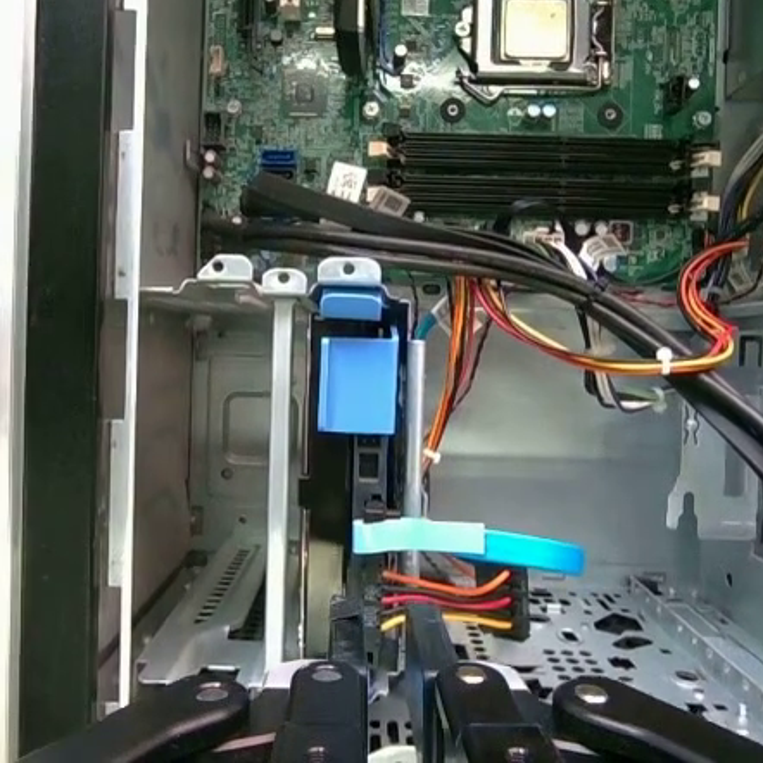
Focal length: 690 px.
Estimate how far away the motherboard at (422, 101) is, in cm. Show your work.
Physical size ≈ 24.5 cm
Opposite edges: (204, 95), (715, 110)
Size in the image = sqrt((715 - 204)^2 + (110 - 95)^2) = 511 px
Depth = focal length * physical size / size in the image = 690 * 24.5 / 511 = 33.1 cm
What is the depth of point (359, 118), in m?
0.328
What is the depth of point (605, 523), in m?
0.342
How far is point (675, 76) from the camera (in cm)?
31.4
